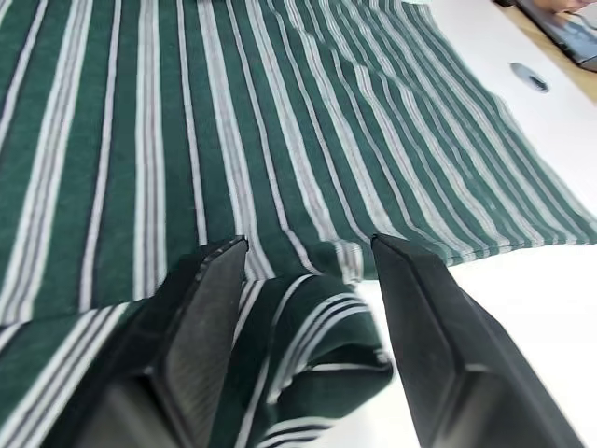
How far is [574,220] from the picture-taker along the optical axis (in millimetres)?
231

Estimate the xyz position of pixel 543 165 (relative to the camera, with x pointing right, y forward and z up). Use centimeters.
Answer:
(22.5, 26.2, 6.6)

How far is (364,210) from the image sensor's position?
0.534 feet

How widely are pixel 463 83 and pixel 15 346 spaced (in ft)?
1.270

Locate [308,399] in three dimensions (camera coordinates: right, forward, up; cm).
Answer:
(0.2, 8.1, -4.7)

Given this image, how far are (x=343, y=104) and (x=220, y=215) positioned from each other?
5.43 inches

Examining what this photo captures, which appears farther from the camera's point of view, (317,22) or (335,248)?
(317,22)

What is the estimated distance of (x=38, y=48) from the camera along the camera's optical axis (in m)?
0.143

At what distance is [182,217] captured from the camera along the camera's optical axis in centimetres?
12.2

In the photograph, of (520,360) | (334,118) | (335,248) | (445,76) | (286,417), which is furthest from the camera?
(445,76)

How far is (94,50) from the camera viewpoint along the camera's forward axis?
15.5 centimetres

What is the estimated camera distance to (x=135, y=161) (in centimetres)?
12.9

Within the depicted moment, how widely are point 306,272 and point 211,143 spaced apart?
0.282 ft

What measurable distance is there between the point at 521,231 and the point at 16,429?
0.273 m

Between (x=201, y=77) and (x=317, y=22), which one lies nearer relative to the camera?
(x=201, y=77)

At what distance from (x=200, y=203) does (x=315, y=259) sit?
0.191 feet

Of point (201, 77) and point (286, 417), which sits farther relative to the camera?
point (201, 77)

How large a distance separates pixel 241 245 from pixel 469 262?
0.146 meters

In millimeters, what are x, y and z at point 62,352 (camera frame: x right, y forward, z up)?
(-73, 86, -36)

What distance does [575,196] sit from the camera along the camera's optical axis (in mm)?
251

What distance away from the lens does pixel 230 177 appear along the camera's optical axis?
14.2 centimetres

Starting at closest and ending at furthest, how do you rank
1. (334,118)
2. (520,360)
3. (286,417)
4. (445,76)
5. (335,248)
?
(520,360)
(286,417)
(335,248)
(334,118)
(445,76)

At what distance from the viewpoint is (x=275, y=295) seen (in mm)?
102
